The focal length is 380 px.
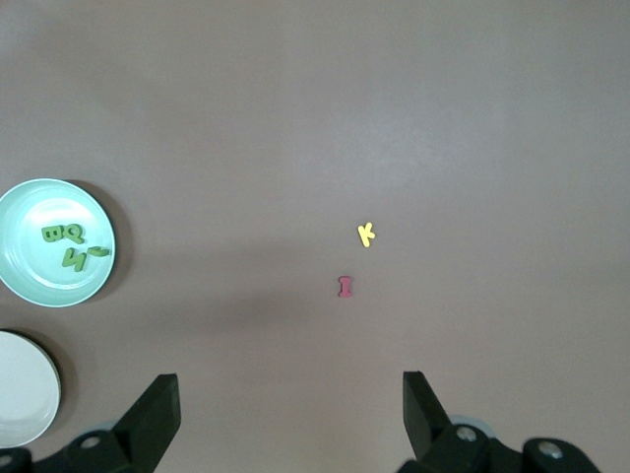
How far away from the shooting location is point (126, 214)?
1.931 feet

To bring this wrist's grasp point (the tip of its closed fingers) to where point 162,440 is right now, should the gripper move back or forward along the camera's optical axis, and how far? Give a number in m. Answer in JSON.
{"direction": "back", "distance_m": 0.032}

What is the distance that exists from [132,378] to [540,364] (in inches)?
26.32

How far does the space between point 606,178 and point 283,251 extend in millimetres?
506

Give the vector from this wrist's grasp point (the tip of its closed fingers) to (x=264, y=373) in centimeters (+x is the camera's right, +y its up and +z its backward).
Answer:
(-7.6, -16.2, -45.6)

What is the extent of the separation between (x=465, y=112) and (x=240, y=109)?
1.096 ft

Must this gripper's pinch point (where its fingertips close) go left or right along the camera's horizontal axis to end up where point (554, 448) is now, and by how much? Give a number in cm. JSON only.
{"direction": "right", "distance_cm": 7.0}

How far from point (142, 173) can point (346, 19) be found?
0.382 metres

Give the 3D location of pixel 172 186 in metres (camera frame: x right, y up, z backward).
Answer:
(-0.222, 0.078, -0.582)

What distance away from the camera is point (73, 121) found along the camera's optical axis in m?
0.572

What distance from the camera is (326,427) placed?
24.82 inches

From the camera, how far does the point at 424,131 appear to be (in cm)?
56.8

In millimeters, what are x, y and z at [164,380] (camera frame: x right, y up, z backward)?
(-56, -52, -139)

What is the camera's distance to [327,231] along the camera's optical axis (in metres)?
0.588

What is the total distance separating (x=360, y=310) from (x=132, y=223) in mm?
383

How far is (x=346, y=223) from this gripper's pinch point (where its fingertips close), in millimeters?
434

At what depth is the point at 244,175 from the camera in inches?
22.77

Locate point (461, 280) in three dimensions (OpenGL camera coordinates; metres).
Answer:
(0.225, -0.066, -0.596)

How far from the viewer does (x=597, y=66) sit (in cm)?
55.2

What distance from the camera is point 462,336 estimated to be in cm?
60.9

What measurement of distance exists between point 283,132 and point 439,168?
0.793 ft

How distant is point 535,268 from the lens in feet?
1.944
